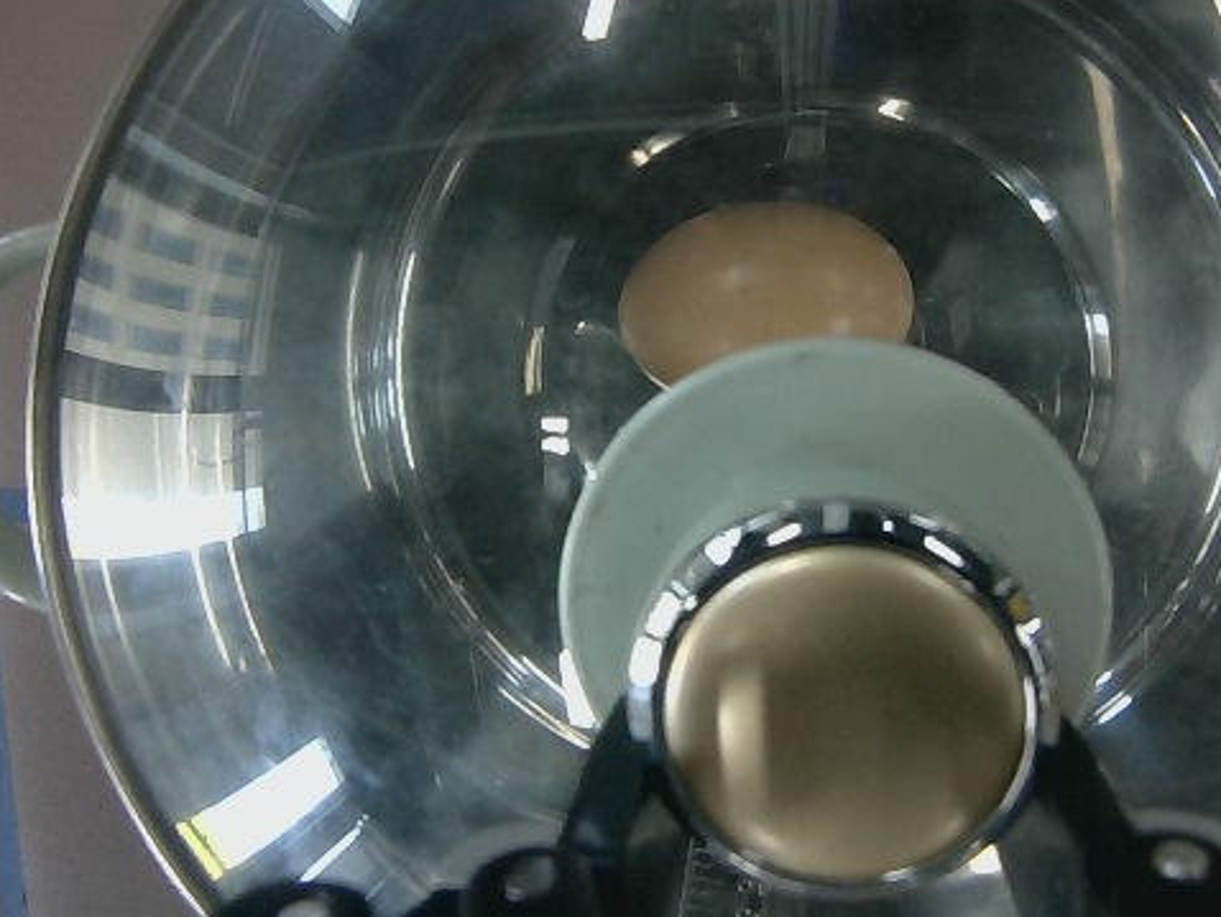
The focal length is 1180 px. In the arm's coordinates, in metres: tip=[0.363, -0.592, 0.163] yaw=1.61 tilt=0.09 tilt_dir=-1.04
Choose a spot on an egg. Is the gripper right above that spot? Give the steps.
Egg: at (742, 277)
Going straight down, the gripper lands at: (828, 757)
Offset right in the image ~ -0.019 m
Offset up in the image ~ 0.055 m
Image right, in the arm's axes = (cos(yaw), sin(yaw)) = (cos(1.61), sin(1.61)) = (-0.039, 0.999)
Image up, in the arm's axes = (-sin(yaw), cos(yaw)) = (-0.999, -0.039)
Move = offset right * image right + offset up * image up = -0.019 * (-0.039, 0.999) + 0.055 * (-0.999, -0.039) = (-0.054, -0.021) m
Target = tip + move = (0.363, -0.592) + (-0.054, -0.021) = (0.309, -0.613) m
Length of the move = sqrt((-0.054)**2 + (-0.021)**2) = 0.058 m
Lined up (within 0.02 m)? 0.058 >= 0.02, so no
